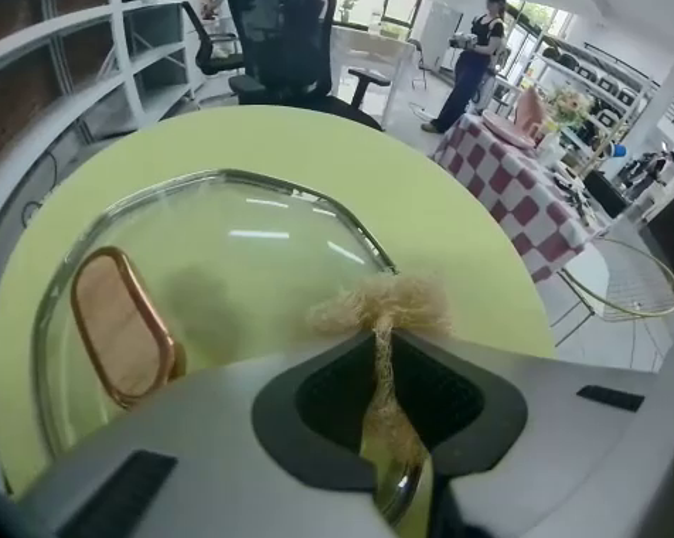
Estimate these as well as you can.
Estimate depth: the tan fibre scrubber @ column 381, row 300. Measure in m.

0.114

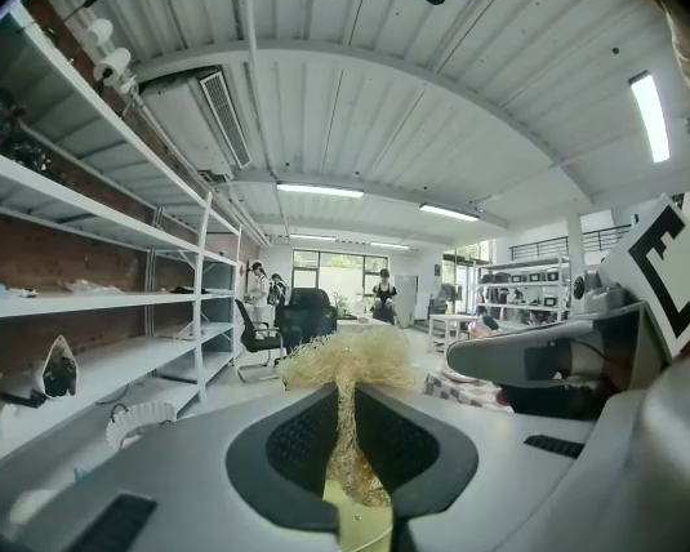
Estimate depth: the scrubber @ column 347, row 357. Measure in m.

0.108

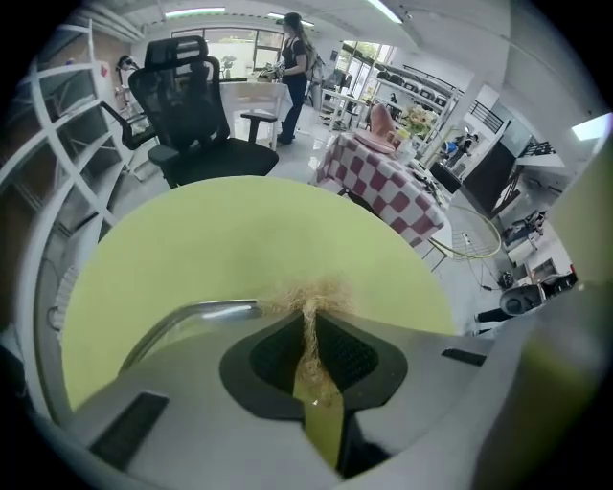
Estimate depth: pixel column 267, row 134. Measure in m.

1.922

